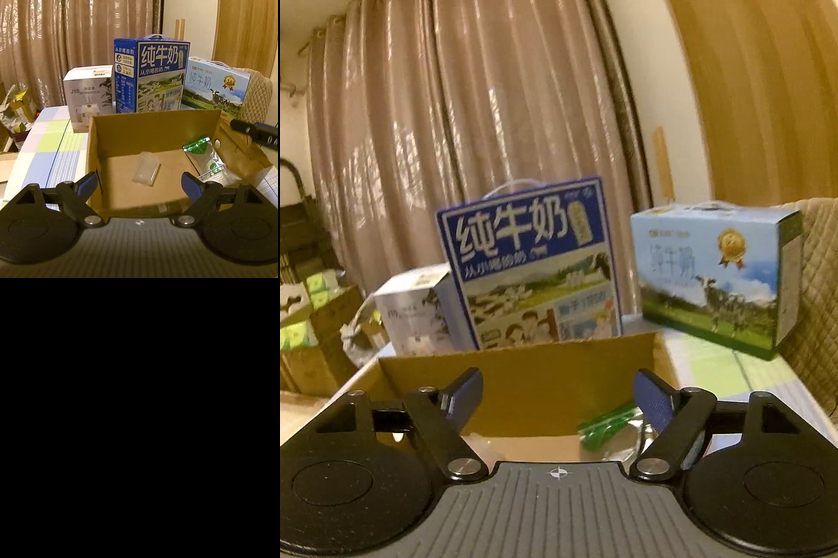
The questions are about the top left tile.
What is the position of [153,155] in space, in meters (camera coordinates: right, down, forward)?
(0.035, 0.040, 0.380)

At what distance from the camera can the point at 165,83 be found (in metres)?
0.442

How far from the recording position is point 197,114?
1.227 feet

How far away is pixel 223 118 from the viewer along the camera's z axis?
0.372 metres

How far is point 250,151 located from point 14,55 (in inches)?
69.67

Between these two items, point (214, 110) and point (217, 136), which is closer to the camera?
point (214, 110)

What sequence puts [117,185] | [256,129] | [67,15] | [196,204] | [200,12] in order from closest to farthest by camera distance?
[196,204]
[256,129]
[117,185]
[200,12]
[67,15]

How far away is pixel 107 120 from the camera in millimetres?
334

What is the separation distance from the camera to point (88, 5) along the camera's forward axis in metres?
0.921

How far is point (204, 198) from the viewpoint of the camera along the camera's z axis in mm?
78

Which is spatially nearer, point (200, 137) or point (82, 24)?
point (200, 137)

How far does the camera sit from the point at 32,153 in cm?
39.9

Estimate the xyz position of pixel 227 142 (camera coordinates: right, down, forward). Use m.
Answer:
(0.230, 0.009, 0.367)

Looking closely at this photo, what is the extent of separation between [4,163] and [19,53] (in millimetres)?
1042

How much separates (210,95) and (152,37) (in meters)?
0.330

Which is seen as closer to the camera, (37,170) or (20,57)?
(37,170)

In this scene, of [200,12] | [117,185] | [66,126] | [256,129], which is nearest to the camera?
[256,129]

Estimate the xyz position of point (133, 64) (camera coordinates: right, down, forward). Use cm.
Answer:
(-1.2, -17.1, 34.2)

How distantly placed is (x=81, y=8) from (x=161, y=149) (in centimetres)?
135.3

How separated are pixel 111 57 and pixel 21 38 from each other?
3.023 feet

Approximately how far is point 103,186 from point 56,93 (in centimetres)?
139.0

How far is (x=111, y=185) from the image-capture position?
345 mm

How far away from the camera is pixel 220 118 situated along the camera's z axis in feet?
1.246
